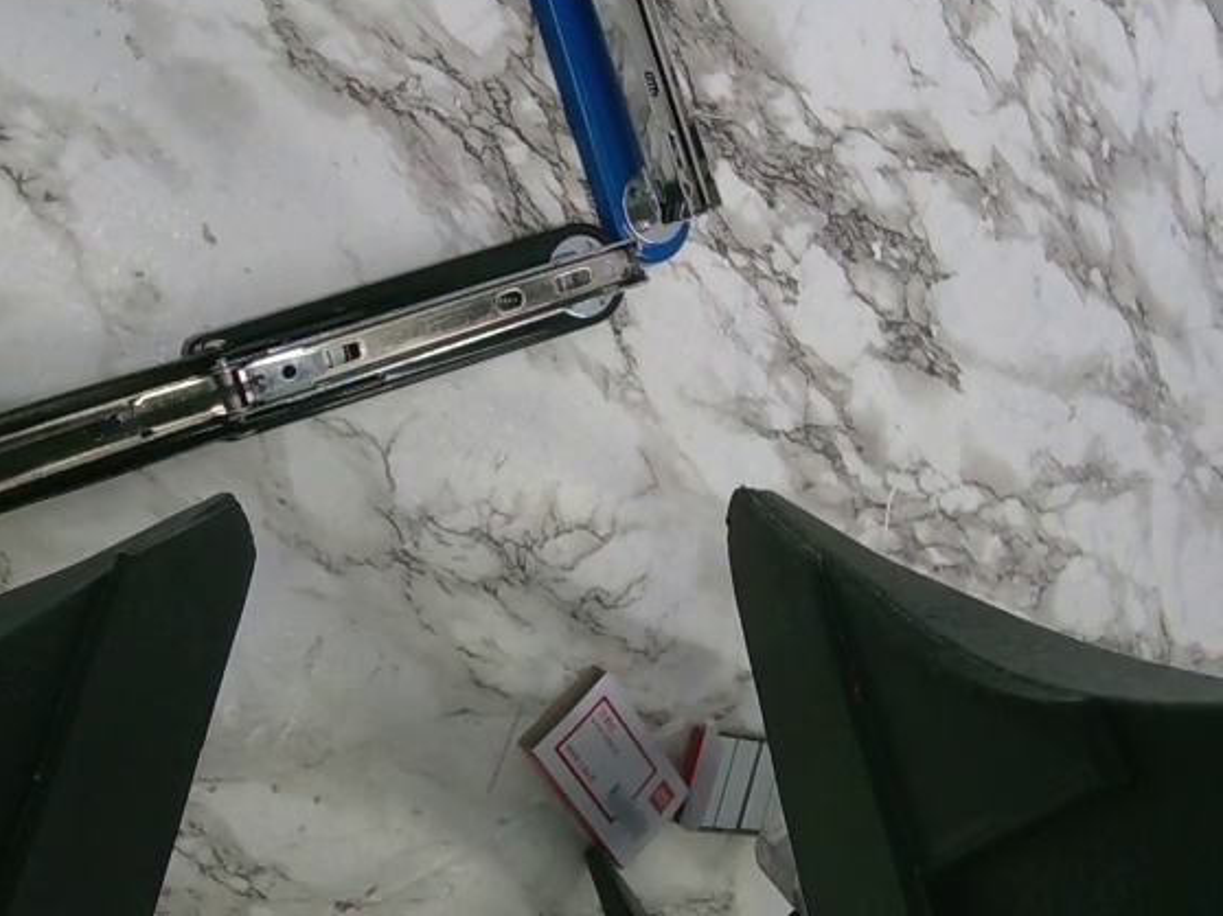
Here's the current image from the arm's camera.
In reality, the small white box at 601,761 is 4 cm wide.
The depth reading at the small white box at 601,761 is 31 cm.
